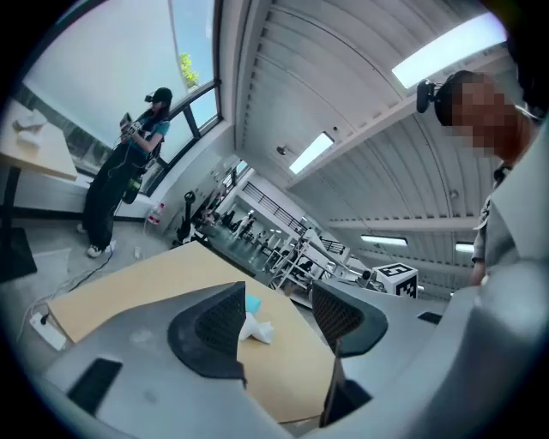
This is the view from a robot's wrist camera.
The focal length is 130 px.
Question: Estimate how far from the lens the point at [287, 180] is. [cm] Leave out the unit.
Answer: 364.3

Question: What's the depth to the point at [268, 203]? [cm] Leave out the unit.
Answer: 440.2

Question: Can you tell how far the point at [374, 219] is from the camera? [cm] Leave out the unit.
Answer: 253.9

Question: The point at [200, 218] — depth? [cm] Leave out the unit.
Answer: 344.4

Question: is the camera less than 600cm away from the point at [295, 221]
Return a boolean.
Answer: true

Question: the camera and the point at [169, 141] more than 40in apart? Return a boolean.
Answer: true

